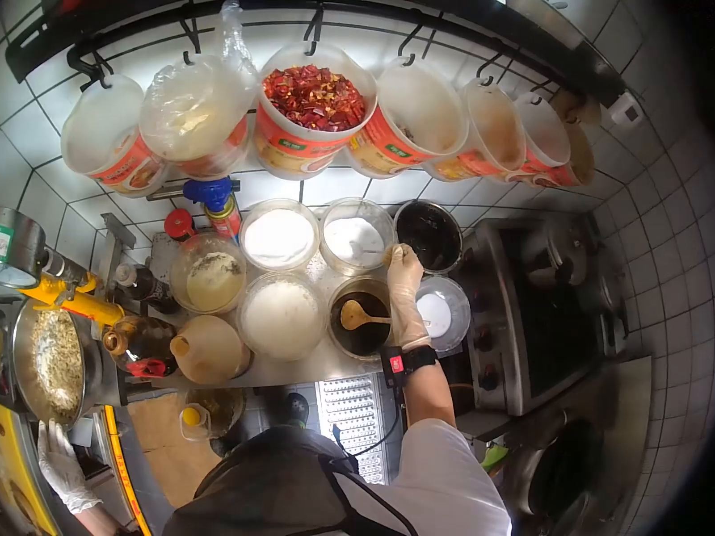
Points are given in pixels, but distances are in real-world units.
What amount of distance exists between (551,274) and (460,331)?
1.191ft

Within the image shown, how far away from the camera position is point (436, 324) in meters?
0.682

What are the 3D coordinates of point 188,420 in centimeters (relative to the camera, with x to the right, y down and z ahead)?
(-53.7, 51.0, 67.5)

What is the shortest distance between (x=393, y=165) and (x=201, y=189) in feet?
1.081

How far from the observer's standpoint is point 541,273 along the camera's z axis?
718mm

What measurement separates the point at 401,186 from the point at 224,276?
0.477 metres

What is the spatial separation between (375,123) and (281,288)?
0.410m

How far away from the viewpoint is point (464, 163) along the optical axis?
339mm

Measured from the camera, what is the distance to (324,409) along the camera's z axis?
4.042ft

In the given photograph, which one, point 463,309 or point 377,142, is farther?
point 463,309

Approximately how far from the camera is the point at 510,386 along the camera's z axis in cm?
74.9

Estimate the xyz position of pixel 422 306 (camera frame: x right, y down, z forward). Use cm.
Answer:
(16.5, 9.8, 68.1)

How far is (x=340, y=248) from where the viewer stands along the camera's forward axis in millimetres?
663

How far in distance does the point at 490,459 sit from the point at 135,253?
49.13 inches

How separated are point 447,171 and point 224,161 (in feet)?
1.025

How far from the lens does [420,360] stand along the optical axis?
1.410 feet

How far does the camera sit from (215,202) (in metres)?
0.448

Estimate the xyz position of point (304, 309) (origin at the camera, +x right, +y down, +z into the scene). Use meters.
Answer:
(-0.114, 0.090, 0.583)

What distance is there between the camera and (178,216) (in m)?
0.481
